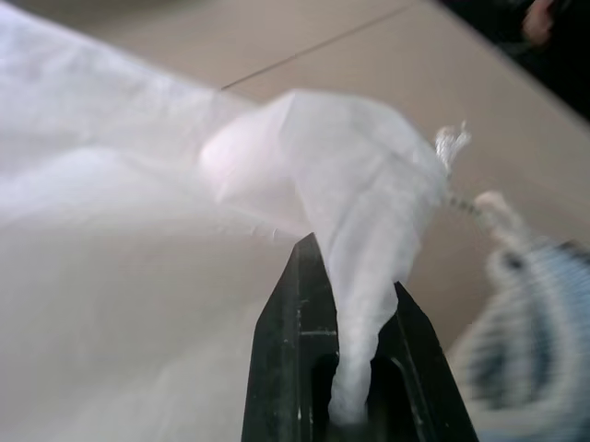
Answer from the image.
Question: How far does the camera sit from the surface at 370,273 (m)?
Answer: around 0.065m

Question: From the surface at 370,273, how far is the surface at 365,301 (m)?
Answer: around 0.005m

Question: Find out if the surface at 390,215 is farther than 0.05m from the camera
(Y/N)
Answer: Y

Question: is the surface at 365,301 closer than 0.04m to the camera
(Y/N)
Answer: N

Question: Depth comparison between the surface at 347,243 and the surface at 273,57: which is farther?
Answer: the surface at 273,57

Question: Please tell me the depth of the surface at 361,298 as seen from the camera. Use m.
Answer: around 0.063m

Question: Depth of the surface at 353,321 from the viewer (m)?
Answer: around 0.062m

